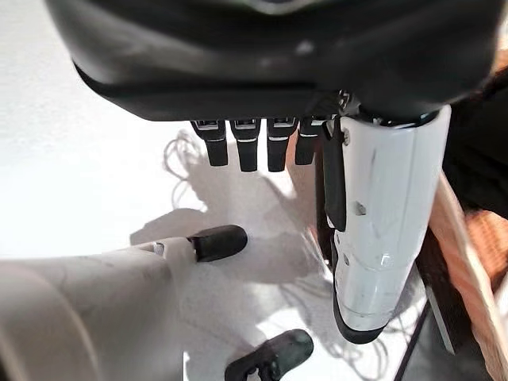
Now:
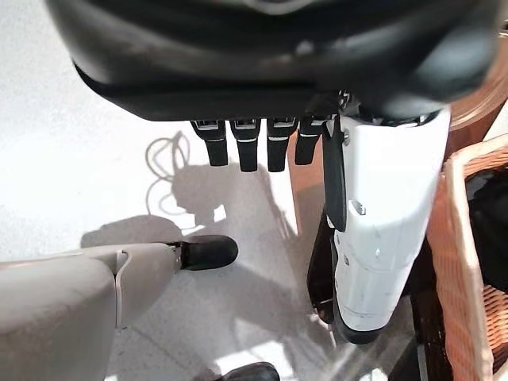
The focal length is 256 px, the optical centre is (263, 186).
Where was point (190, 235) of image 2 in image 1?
[200, 229]
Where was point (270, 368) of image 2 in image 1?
[303, 333]
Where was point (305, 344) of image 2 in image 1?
[329, 304]
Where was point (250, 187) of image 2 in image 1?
[246, 172]
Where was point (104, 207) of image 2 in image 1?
[115, 222]
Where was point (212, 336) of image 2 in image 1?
[242, 315]
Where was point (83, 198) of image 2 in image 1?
[93, 218]
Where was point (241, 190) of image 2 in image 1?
[238, 177]
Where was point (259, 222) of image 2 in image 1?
[262, 203]
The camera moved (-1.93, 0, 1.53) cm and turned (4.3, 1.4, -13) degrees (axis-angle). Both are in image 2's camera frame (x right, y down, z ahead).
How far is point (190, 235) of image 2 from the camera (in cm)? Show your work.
Same point in image 1: (200, 229)
Lens distortion: small
With the camera's turn undone = (200, 229) rotated by (-4.3, -1.4, 13) degrees = (182, 233)
Shift in x = 182 - 190 = -8 px, too small to triangulate
Estimated depth ~ 46.8 cm
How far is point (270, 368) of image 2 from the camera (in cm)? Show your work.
Same point in image 1: (303, 333)
Lens distortion: small
With the camera's turn undone = (303, 333) rotated by (-4.3, -1.4, 13) degrees = (261, 364)
Shift in x = 261 - 270 = -9 px, too small to triangulate
Estimated depth ~ 45.3 cm
